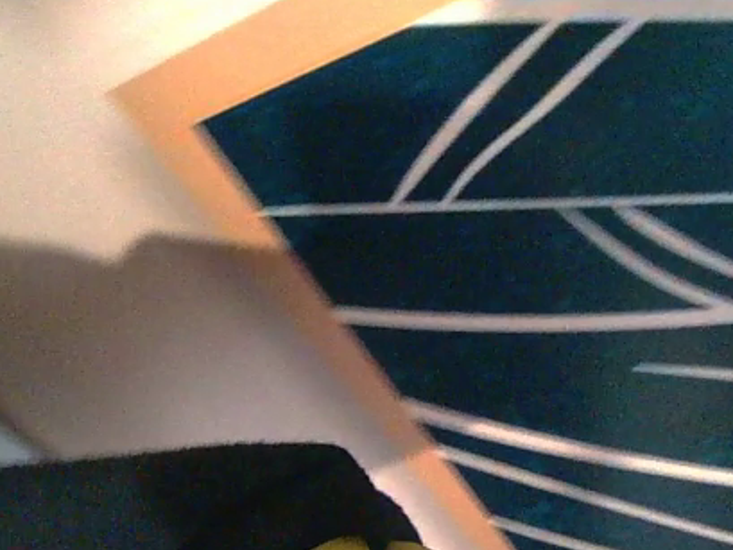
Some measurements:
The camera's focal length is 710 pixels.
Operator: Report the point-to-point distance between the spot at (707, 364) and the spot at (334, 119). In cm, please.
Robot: Close to 8.0 cm.
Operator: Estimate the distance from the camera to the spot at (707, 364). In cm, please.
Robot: The spot at (707, 364) sits about 12.8 cm away.
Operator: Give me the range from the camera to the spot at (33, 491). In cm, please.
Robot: Looks like 9.2 cm.
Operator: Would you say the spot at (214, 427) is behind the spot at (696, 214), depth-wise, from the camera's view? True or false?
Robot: True.
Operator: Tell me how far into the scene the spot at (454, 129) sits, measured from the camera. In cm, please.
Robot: 10.9 cm or so.
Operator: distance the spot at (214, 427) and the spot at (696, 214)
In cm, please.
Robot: They're about 12.2 cm apart.
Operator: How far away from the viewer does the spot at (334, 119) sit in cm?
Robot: The spot at (334, 119) sits about 11.2 cm away.
